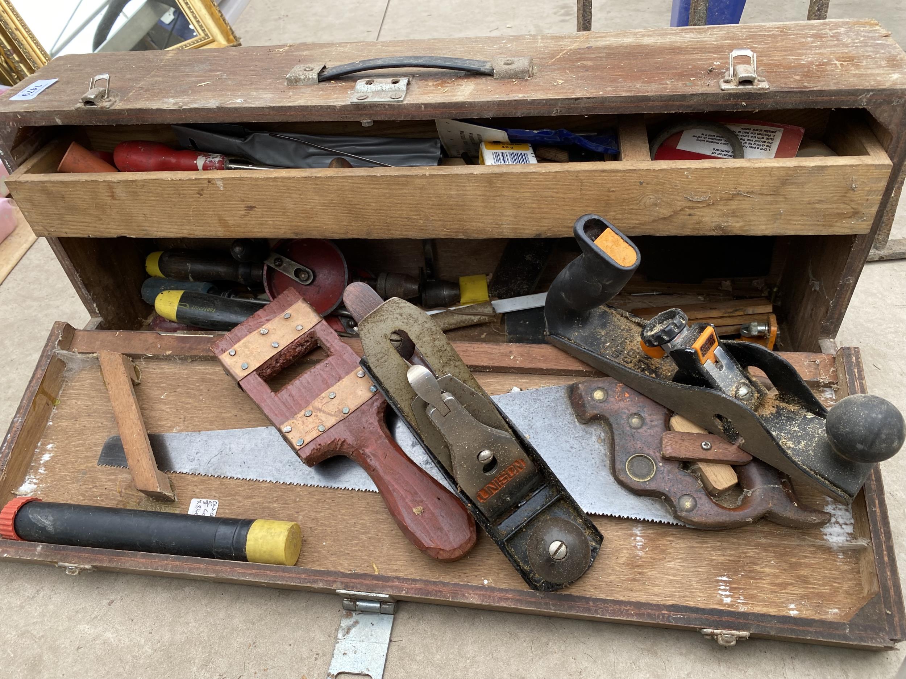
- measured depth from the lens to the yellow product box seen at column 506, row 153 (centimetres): 81
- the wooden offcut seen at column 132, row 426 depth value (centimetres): 79
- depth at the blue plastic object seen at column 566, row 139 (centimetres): 81
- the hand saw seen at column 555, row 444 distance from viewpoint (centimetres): 74
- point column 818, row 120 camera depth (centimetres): 79
